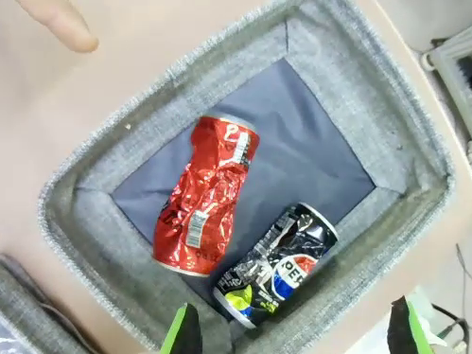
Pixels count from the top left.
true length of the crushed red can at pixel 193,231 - 12.5 centimeters
